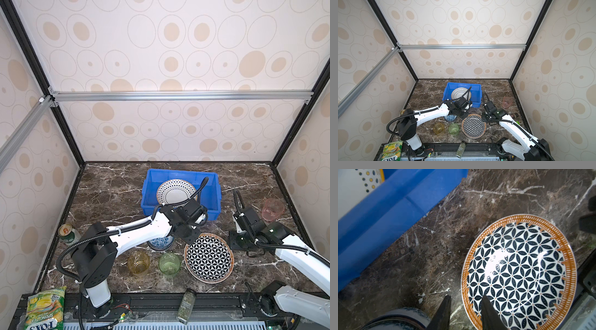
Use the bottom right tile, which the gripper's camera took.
**The black geometric plate at (519, 269) — depth?**
~7.1 in

**Where does the black geometric plate at (519, 269) sit, left or right, with respect to the gripper?**
right

